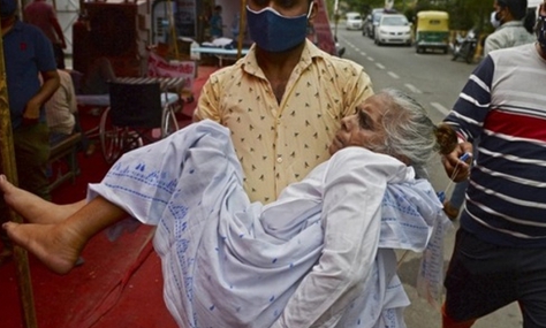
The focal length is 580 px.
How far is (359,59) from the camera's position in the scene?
2126 centimetres

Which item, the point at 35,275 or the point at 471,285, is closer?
the point at 471,285

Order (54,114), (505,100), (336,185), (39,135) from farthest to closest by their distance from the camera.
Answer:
(54,114)
(39,135)
(505,100)
(336,185)

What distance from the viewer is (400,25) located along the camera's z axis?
29764 millimetres

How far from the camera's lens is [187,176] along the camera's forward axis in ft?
5.15

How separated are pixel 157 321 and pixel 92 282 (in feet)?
2.42

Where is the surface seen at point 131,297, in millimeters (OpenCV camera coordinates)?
(-977, 926, 3976)

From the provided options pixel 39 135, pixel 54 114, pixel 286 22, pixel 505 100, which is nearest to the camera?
pixel 286 22

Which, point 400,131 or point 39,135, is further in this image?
point 39,135

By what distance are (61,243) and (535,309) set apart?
6.14ft

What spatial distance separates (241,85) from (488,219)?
1.24 metres

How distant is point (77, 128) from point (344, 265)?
5760mm

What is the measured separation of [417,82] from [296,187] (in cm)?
1397

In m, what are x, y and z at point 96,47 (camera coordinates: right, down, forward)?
(-2.70, -1.78, 8.75)

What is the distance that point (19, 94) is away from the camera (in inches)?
147

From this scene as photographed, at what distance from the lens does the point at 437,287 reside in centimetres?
199

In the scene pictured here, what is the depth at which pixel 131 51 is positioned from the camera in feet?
28.7

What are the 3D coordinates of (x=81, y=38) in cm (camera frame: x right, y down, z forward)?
(-293, -192, 876)

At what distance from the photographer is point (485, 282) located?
102 inches

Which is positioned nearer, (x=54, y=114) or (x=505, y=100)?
(x=505, y=100)

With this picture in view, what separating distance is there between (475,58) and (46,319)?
20.8 meters

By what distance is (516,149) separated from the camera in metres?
2.41

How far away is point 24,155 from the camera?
12.8 feet
